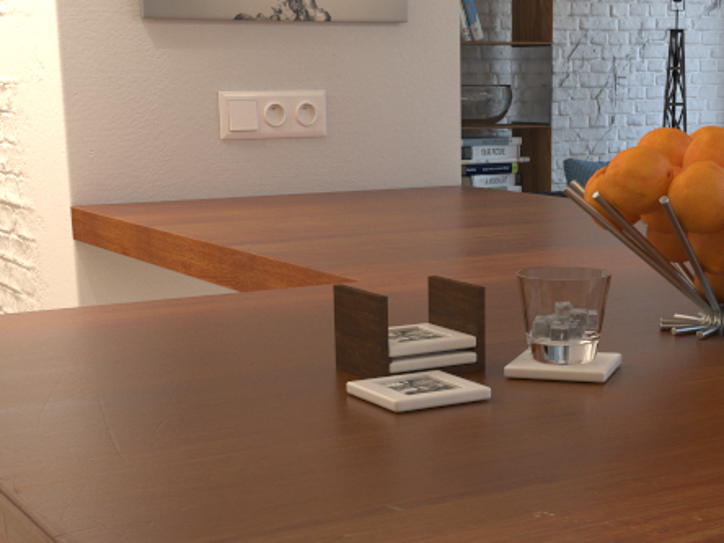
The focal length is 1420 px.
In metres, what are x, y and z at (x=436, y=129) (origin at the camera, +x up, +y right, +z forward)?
(0.35, 0.19, 3.60)

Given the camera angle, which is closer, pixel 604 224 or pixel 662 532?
pixel 662 532

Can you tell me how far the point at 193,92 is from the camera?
330 centimetres

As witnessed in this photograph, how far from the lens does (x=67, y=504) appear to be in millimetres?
966

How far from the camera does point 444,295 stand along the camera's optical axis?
141 cm

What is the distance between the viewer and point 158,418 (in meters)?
1.21

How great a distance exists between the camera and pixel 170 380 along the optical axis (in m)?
1.36

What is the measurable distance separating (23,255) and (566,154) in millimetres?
4721

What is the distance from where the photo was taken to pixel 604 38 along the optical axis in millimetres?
7868

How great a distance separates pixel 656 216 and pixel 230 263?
3.47ft

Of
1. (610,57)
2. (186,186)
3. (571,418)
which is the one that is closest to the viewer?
(571,418)

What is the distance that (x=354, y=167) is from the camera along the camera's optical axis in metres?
3.51

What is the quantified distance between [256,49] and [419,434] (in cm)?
233

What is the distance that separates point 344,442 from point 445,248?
125cm

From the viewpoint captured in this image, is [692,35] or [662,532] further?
[692,35]

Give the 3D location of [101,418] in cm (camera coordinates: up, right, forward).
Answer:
(-12, -22, 121)

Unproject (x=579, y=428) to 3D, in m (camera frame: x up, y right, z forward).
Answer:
(-0.13, 0.18, 1.14)

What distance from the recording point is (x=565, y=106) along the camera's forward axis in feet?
25.6

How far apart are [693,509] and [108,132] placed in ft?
8.10

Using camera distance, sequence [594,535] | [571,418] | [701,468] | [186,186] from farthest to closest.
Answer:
[186,186] > [571,418] > [701,468] > [594,535]

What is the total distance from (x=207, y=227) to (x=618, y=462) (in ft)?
5.77

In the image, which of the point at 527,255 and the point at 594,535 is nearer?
the point at 594,535

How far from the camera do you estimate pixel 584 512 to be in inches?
36.0
